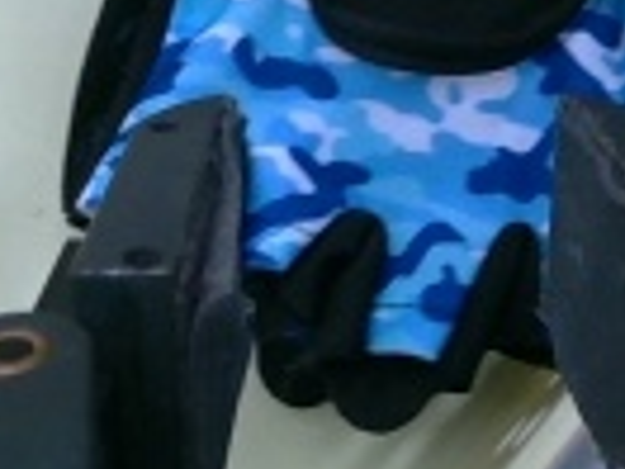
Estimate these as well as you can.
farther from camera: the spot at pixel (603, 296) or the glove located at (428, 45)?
The glove located at (428, 45).
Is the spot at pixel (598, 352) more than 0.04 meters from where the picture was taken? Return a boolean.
True
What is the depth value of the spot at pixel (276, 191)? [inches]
Roughly 6.3 inches.
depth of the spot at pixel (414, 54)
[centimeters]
Roughly 16.0 centimeters.
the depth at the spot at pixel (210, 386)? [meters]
Roughly 0.083 meters.
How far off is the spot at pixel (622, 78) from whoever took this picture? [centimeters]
Roughly 16.2 centimeters.
